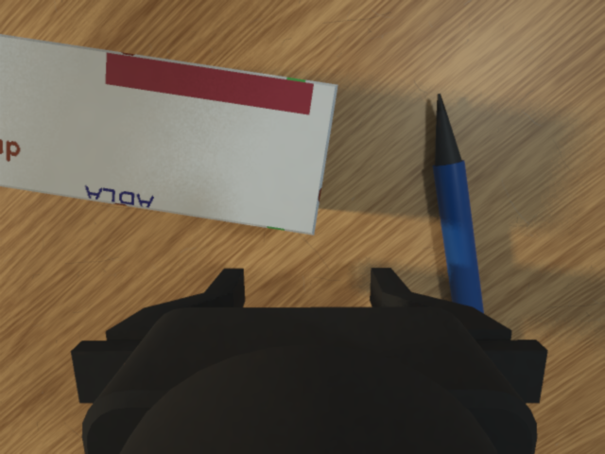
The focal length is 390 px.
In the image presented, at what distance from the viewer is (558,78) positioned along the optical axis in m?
0.16

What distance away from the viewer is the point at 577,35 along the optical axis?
0.16 m

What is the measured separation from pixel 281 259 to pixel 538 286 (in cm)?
12.1

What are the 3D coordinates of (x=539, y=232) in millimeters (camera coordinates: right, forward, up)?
(108, 178, -2)

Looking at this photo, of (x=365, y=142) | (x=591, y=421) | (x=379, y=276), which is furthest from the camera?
(x=591, y=421)

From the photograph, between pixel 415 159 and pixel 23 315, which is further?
pixel 23 315

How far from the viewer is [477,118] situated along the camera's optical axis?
0.555 feet

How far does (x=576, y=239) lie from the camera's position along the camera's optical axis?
178 mm

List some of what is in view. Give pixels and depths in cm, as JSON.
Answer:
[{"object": "marker", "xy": [456, 215], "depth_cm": 16.5}, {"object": "box", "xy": [163, 133], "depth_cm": 12.1}]

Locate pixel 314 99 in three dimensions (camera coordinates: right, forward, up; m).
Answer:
(0.004, 0.117, 0.038)

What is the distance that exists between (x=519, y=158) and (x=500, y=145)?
10mm

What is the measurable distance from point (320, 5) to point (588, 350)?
0.20m

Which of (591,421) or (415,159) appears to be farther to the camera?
(591,421)

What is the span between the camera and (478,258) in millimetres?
182

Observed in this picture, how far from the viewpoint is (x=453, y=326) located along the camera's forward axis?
8.3cm

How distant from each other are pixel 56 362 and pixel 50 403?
0.03 m

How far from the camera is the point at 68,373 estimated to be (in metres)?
0.20

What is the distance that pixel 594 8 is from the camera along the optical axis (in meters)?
0.16
